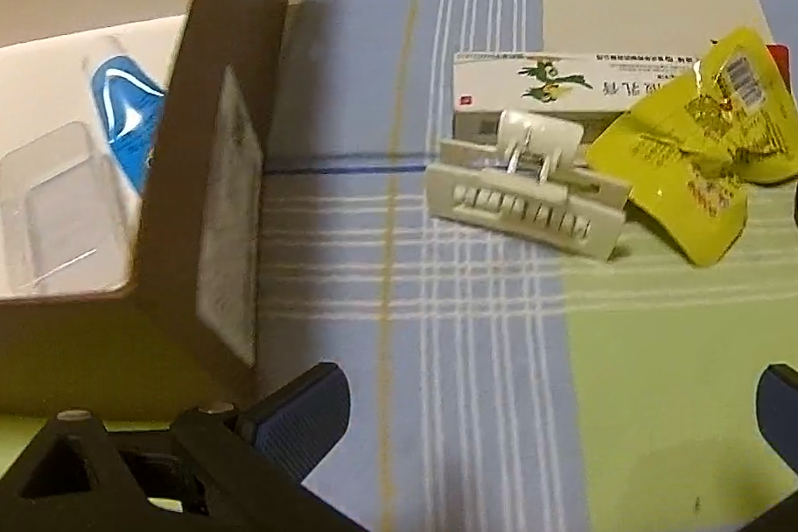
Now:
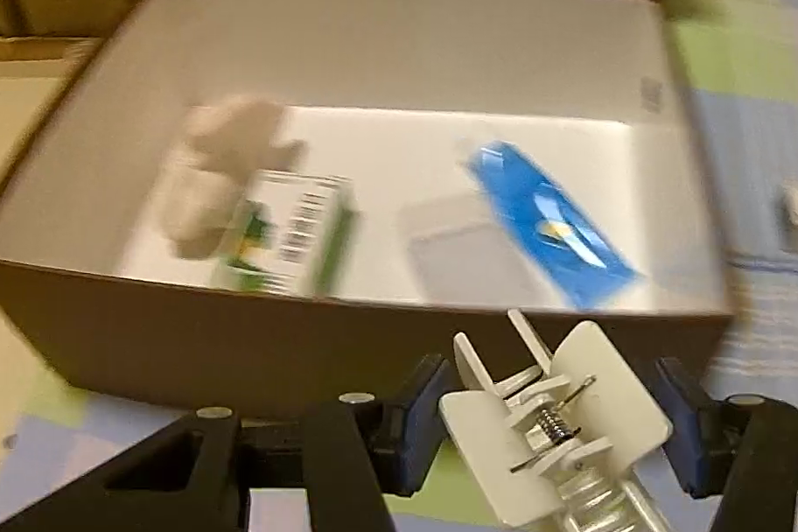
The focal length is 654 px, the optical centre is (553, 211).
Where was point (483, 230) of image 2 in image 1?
[87, 166]
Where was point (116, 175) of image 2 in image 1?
out of view
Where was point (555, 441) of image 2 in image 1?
out of view
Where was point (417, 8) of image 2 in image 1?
out of view
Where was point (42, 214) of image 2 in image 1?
out of view
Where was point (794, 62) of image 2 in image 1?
out of view
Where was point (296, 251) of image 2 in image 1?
out of view
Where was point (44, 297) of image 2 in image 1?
out of view
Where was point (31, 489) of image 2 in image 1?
out of view
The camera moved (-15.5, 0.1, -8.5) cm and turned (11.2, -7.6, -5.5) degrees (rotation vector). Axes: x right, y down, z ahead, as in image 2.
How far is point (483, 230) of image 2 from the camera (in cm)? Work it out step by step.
Match in image 1: (87, 166)
Lens distortion: too large to triangulate
Depth ≈ 38.9 cm
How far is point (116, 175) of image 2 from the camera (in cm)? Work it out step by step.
Match in image 1: out of view, so can't triangulate
Depth ≈ 34.6 cm
